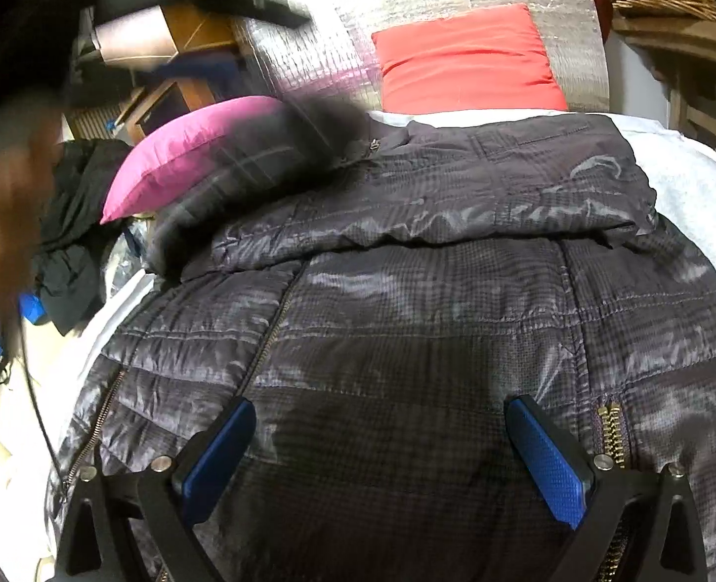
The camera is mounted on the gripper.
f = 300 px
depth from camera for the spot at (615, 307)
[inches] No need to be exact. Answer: About 5 in from the camera.
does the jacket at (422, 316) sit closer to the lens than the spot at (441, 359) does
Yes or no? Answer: no
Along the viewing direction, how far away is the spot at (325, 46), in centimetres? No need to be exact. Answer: Maybe 65 cm.
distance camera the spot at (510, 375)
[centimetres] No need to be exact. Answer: 12 cm or so.
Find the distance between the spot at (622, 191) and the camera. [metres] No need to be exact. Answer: Roughly 0.14 m.
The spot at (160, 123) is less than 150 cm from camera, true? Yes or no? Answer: yes
